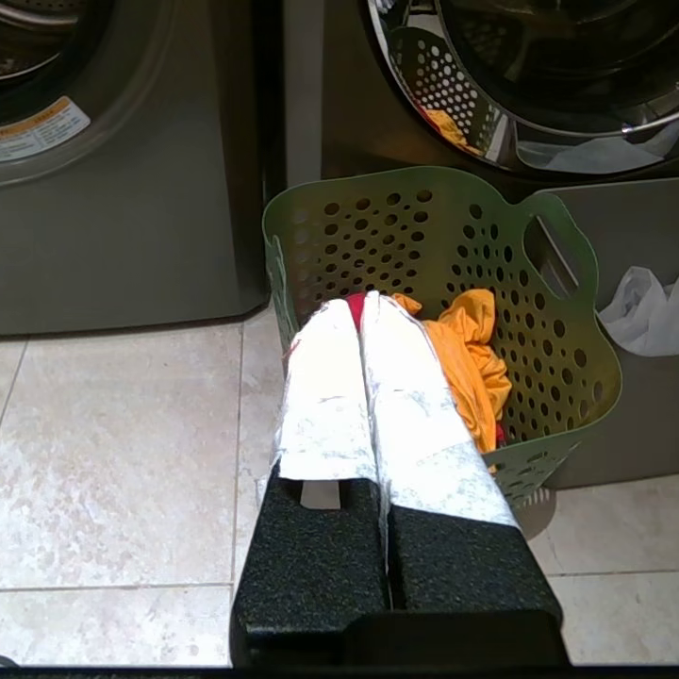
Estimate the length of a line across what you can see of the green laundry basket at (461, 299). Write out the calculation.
Physical size ≈ 40.6 cm
Edge pixels: (293, 187), (614, 402)
Size in pixels = √((614 - 293)² + (402 - 187)²) = 386 px
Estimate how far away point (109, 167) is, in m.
0.74
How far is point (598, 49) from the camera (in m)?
0.69
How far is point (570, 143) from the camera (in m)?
0.71
